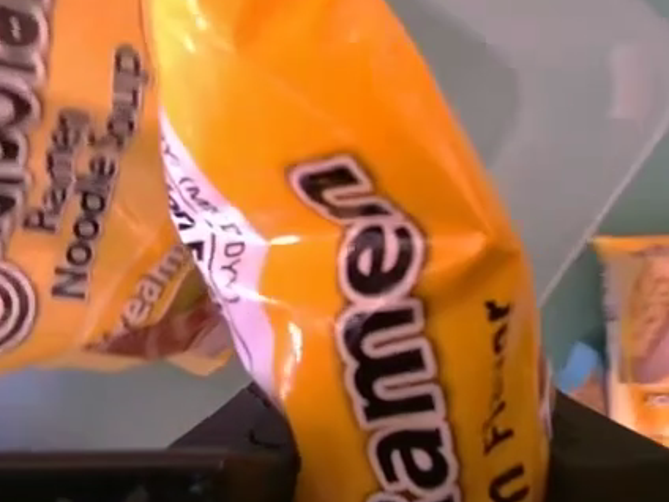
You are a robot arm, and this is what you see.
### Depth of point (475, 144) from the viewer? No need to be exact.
204 millimeters

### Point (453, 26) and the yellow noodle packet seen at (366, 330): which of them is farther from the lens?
point (453, 26)

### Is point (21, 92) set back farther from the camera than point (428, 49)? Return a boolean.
false

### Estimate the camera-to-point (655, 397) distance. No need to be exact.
194 millimeters

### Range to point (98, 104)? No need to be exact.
112 millimeters

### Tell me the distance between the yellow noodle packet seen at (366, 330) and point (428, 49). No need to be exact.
160 millimeters

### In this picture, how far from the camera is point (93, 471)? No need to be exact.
35 millimeters

